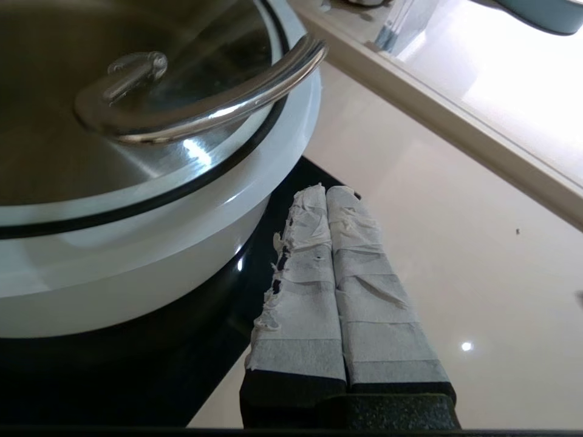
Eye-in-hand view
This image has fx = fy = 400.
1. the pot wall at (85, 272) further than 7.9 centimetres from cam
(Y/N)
Y
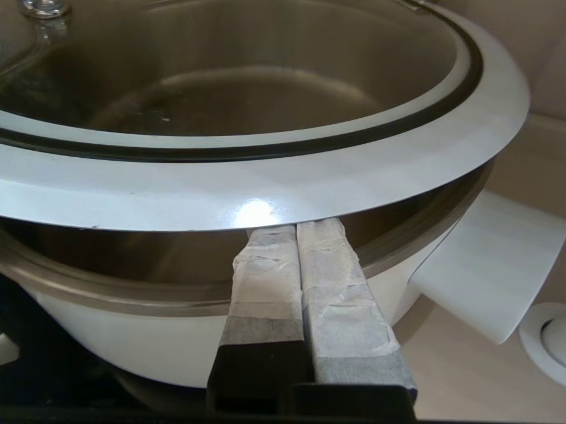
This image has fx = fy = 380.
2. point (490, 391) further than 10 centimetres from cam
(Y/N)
Y
